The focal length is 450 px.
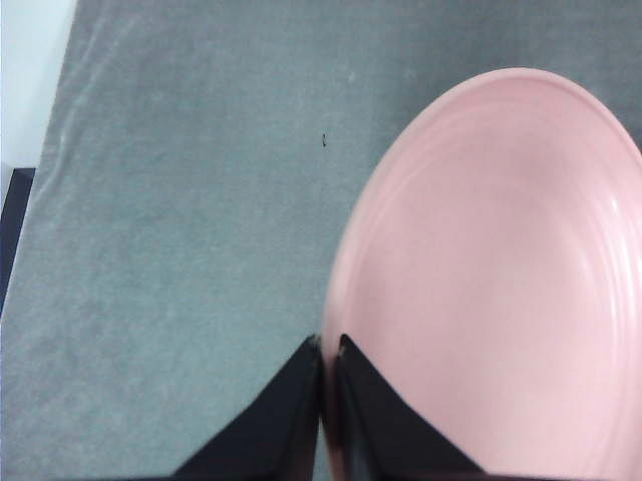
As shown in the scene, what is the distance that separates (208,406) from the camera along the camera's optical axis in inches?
17.66

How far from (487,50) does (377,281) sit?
1.523 ft

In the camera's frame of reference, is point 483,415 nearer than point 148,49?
Yes

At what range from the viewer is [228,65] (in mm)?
567

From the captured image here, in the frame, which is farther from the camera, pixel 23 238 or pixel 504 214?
pixel 23 238

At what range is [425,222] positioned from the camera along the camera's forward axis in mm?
163

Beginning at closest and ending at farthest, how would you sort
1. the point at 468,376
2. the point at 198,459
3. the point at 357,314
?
the point at 198,459 < the point at 357,314 < the point at 468,376

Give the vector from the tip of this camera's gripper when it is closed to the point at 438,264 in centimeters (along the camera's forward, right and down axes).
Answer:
(4.3, 3.9, -2.1)

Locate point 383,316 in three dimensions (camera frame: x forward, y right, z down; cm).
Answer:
(15.2, 1.8, 2.5)

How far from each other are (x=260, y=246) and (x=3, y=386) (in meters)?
0.31

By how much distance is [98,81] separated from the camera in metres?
0.59

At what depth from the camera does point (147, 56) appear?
1.935 feet

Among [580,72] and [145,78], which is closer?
[580,72]

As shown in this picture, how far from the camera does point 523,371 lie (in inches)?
7.18

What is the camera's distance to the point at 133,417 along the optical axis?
0.46 meters

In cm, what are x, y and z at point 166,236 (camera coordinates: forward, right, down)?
(51.0, -18.1, -0.5)

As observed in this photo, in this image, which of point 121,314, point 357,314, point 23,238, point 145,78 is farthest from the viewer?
point 145,78

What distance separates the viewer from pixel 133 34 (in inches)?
23.80

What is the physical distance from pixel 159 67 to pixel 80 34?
0.460 feet

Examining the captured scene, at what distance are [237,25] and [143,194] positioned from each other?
24.7cm

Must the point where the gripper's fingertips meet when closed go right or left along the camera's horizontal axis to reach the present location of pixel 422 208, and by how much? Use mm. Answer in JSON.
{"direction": "right", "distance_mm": 32}

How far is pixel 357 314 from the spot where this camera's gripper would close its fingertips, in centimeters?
2.5

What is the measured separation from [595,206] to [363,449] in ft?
0.56

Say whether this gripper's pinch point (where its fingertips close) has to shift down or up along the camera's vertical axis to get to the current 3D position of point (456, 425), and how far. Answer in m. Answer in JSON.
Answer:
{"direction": "down", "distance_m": 0.037}

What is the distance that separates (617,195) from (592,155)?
0.077ft

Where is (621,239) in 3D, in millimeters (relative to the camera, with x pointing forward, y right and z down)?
(205, 131, 0)

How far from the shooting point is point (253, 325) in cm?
46.5
